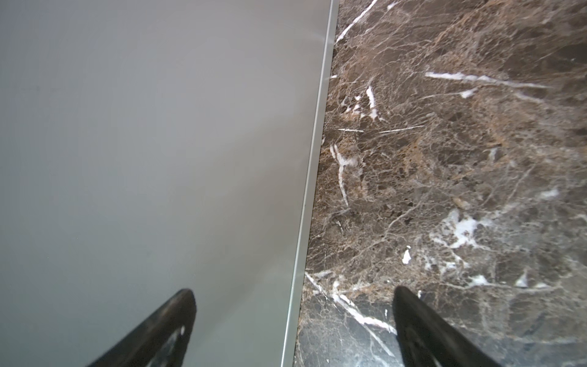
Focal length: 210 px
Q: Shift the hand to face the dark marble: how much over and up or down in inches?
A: right by 5.6; up by 0.2
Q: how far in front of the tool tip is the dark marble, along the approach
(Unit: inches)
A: 3.4
